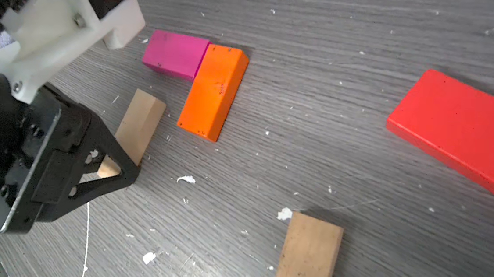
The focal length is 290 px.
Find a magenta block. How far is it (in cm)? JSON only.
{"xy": [174, 55], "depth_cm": 22.7}
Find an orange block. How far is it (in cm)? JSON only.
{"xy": [223, 66], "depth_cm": 20.0}
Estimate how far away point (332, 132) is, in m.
0.169
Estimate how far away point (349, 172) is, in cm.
15.9
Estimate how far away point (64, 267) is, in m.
0.260
